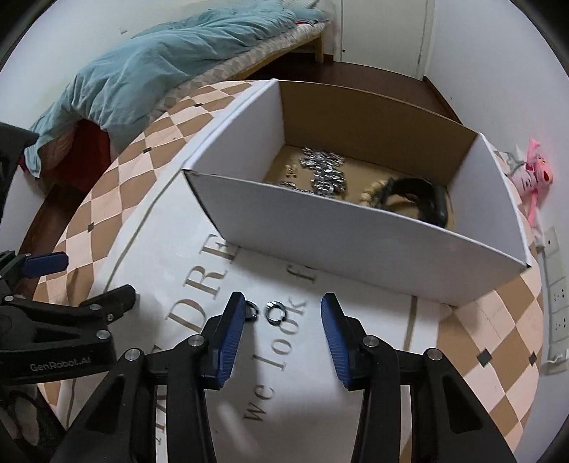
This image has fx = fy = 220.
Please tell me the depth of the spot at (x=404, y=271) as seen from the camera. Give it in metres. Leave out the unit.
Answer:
0.102
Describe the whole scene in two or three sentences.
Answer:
A black gripper reaches over a white printed surface lying on a brown and white checkered tabletop, with two tiny shiny pieces near its fingertips. Behind them is an open white box with a brown inside, holding silvery and dark ring-shaped items. Blue fabric is visible in the background at the upper left.
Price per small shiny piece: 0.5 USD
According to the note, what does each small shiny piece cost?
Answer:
0.5 USD
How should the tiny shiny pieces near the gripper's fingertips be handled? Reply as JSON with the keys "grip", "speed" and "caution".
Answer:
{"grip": "light pinch with the fingertips", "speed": "slow", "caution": "they are tiny and could slip or roll away"}
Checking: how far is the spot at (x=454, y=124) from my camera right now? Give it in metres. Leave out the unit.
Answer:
0.119
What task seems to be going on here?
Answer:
The gripper seems to be picking up tiny jewelry-like pieces, perhaps to put them in the open box.
